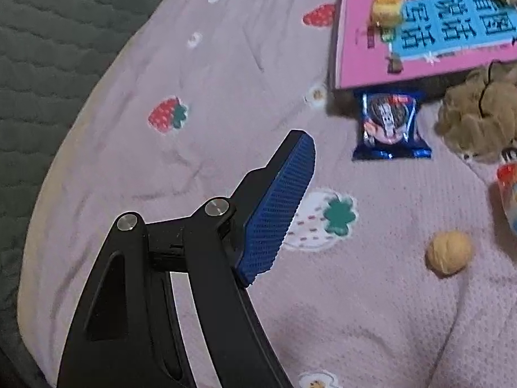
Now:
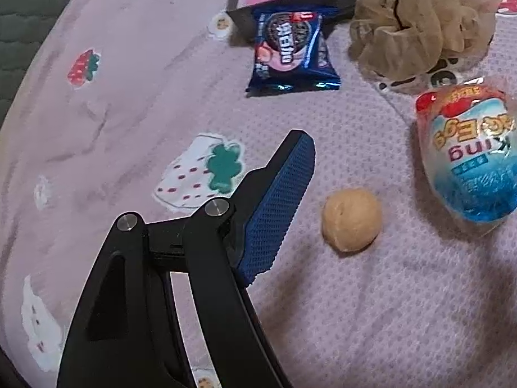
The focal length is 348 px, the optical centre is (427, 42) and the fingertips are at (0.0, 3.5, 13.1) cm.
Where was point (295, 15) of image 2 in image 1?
[393, 97]
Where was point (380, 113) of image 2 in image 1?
[465, 177]
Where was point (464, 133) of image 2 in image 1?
out of view
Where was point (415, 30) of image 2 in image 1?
[496, 119]
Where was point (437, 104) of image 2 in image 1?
[516, 174]
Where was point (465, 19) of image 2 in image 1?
out of view
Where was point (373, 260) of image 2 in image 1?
[468, 278]
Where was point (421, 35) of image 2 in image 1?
[500, 123]
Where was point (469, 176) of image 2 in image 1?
out of view
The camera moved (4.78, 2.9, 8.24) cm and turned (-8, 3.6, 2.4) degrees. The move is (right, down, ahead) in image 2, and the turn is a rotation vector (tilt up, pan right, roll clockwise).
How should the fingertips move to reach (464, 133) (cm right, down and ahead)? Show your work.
Match in image 1: out of view, so can't triangulate
Estimated depth ≈ 14.4 cm
Right of the camera ≈ 1.6 cm
Down from the camera ≈ 3.9 cm
From the fingertips = (right, down, depth) - fingertips = (1.6, 3.9, 14.4) - (0.0, 3.5, 13.1) = (1.6, 0.4, 1.3) cm
Would the fingertips close on that exact spot? maybe
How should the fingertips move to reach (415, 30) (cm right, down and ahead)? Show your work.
Match in image 1: (496, 119)
Lens distortion: small
Without the rotation = (496, 119) rotated by (8, -3.6, -2.4) degrees = (474, 66)
Disparity in x = 474 - 415 = 59 px
Pixels from centre = 474 - 427 = 47 px
Depth = (focal length * move right - pixels from centre * move ahead) / disparity = (348 * 4.78 - 47 * 8.24) / 59 = (1663.44 - 387.28) / 59 = 1276.16 / 59 = 21.6 cm
Right of the camera = (x - centre x) * depth / focal length = (415 - 427) * 21.6 / 348 = -0.7 cm
Down from the camera = (y - centre y) * depth / focal length = (30 - 42) * 21.6 / 348 = -0.7 cm
From the fingertips = (right, down, depth) - fingertips = (-0.7, -0.7, 21.6) - (0.0, 3.5, 13.1) = (-0.7, -4.2, 8.5) cm
Would the fingertips close on that exact spot? no
